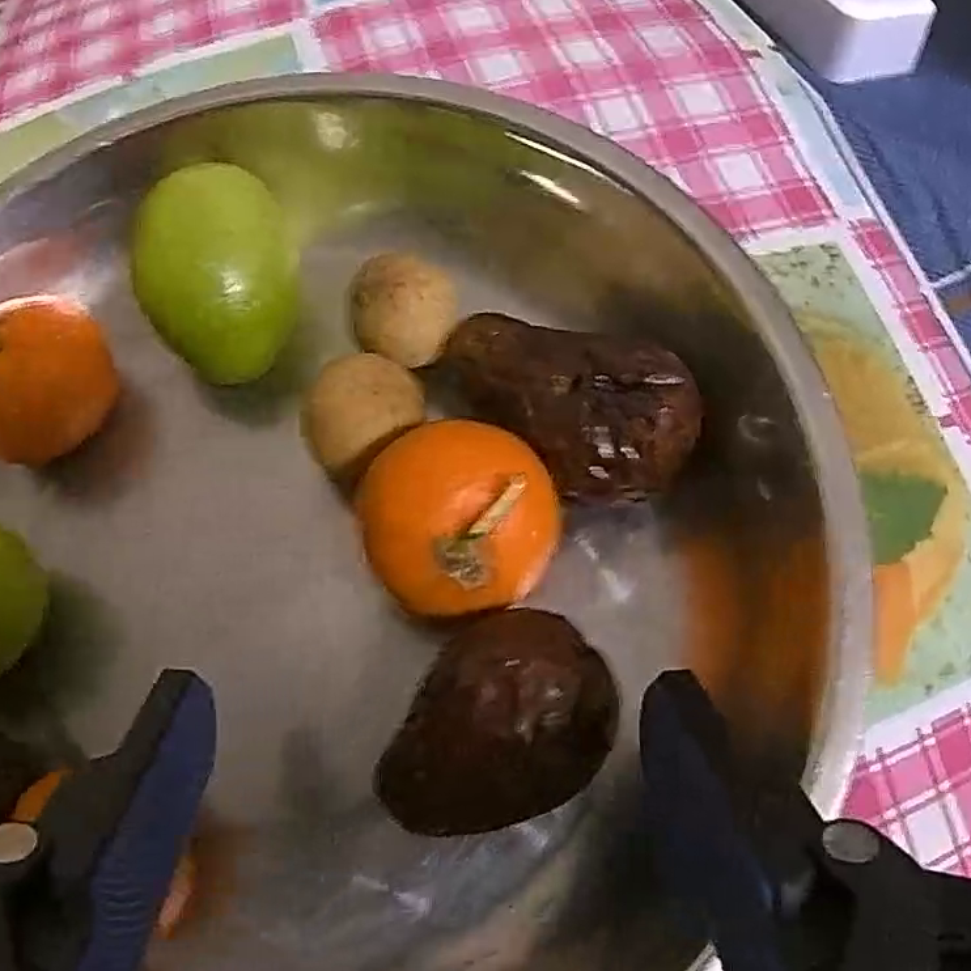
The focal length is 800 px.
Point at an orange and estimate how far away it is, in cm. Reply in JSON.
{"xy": [458, 508], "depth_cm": 13.2}
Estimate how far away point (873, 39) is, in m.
0.199
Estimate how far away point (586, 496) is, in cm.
14.5
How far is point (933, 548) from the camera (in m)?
0.151
